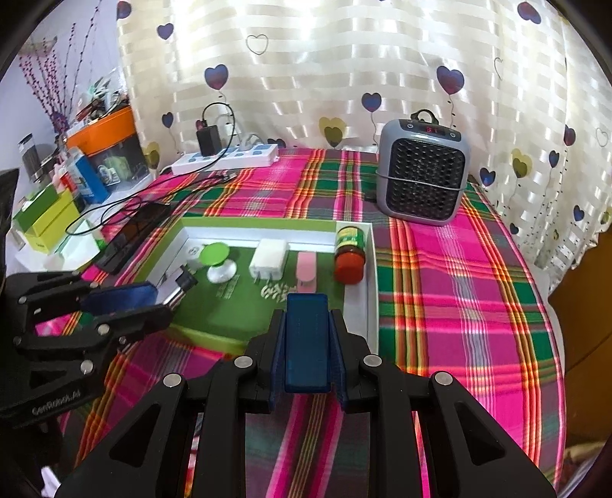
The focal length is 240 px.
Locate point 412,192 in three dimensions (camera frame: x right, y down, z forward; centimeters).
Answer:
(13.2, -7.8, 25.8)

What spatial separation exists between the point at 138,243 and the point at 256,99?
38.6 centimetres

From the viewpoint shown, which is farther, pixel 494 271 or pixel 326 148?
pixel 326 148

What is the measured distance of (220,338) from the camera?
157 millimetres

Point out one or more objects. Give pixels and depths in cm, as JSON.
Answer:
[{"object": "dark blue rectangular block", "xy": [306, 341], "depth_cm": 10.4}, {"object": "pink-green plaid cloth", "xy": [459, 268], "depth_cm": 23.1}]

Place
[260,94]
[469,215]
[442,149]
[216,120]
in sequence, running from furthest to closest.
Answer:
[216,120] → [260,94] → [469,215] → [442,149]

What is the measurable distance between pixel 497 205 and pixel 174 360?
76.6 cm

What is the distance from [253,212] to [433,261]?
246 millimetres

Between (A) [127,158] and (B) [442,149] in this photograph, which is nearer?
(B) [442,149]

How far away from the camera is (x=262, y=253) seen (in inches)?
9.32

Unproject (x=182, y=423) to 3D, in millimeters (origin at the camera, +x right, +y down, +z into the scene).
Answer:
(-38, 53, 53)

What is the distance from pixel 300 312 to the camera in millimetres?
115

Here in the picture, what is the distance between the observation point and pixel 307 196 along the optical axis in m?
0.352

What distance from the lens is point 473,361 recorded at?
155 mm

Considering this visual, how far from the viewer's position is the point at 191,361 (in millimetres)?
177

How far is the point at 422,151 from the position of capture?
0.222 meters

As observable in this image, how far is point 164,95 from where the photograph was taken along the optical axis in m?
0.415

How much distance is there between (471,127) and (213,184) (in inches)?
21.64
